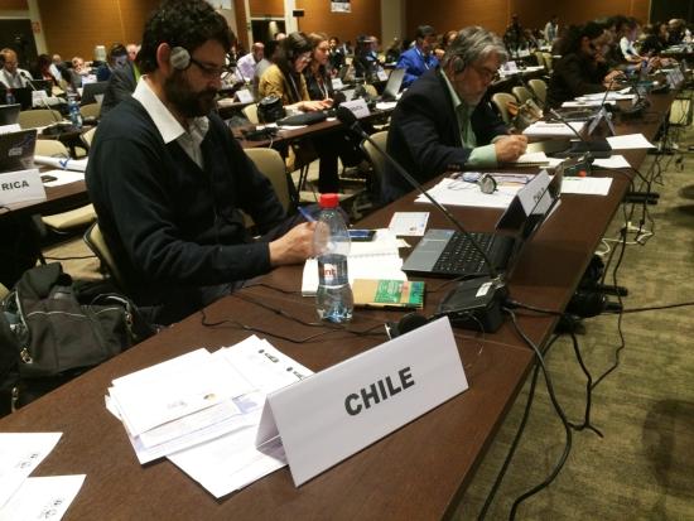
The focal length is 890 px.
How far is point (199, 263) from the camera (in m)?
1.770
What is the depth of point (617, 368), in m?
2.373
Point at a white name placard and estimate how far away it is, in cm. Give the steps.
Position in the image: (362, 400)
Edges: (259, 448), (456, 350)
Apparent size = √((456 - 259)² + (448 - 350)²) = 220 px
Real size ≈ 30.6 cm
Depth = focal length · real size / apparent size = 890 · 30.6 / 220 = 123.8 cm
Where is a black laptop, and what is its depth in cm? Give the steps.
Position in the image: (494, 245)
Edges: (409, 274), (558, 197)
Apparent size = √((558 - 409)² + (274 - 197)²) = 168 px
Real size ≈ 31.7 cm
Depth = focal length · real size / apparent size = 890 · 31.7 / 168 = 167.9 cm
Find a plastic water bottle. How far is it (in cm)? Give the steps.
Position in the image: (332, 263)
Edges: (328, 193), (336, 322)
Apparent size = √((336 - 328)² + (322 - 193)²) = 129 px
Real size ≈ 22.4 cm
Depth = focal length · real size / apparent size = 890 · 22.4 / 129 = 154.5 cm
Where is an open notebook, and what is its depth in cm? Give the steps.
Position in the image: (362, 263)
Edges: (302, 280), (396, 252)
Apparent size = √((396 - 302)² + (280 - 252)²) = 98 px
Real size ≈ 19.3 cm
Depth = focal length · real size / apparent size = 890 · 19.3 / 98 = 175.3 cm
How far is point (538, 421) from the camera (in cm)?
215.7
